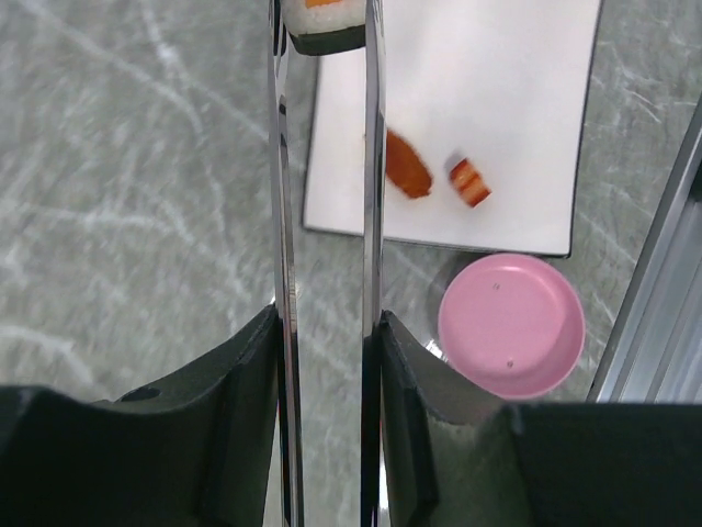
Q1. shallow round pink dish visible? True or false?
A1. true

Q2. If I'm looking through this camera, how far away is the flat white square plate at (516, 99)? Report lengths in inches.
A2. 13.5 inches

